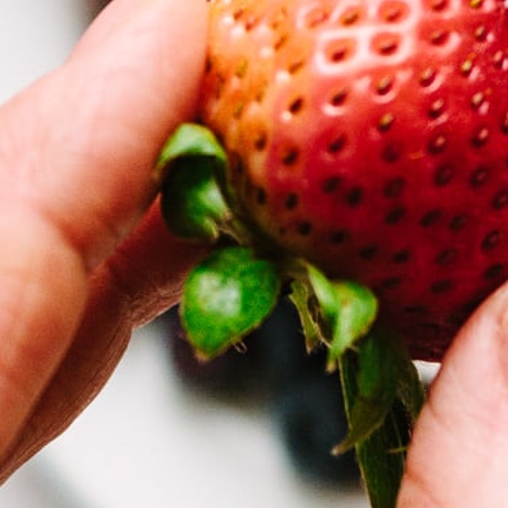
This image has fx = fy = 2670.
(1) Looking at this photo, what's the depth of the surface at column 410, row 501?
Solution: 25.7 cm
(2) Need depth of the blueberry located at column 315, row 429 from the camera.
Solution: 36.6 cm
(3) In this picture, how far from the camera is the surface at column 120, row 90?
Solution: 25.6 cm
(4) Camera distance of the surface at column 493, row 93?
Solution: 25.5 cm
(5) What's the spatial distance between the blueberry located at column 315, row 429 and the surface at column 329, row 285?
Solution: 12.0 cm
